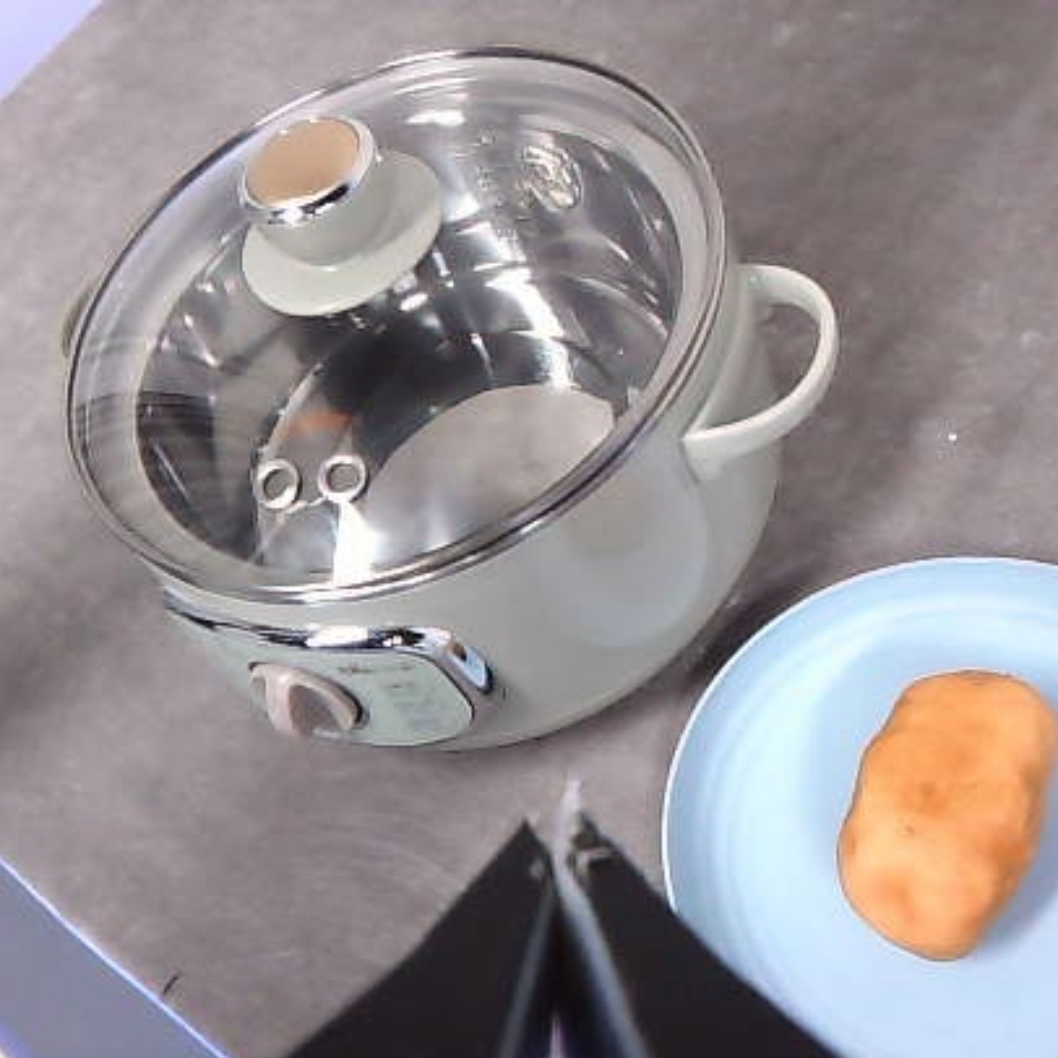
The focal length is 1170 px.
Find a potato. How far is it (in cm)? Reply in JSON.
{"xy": [942, 827], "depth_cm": 34.8}
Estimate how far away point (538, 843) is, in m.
0.12
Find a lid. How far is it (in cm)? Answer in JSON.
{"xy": [392, 327], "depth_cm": 50.4}
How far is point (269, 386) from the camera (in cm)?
48.8
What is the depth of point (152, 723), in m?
0.52
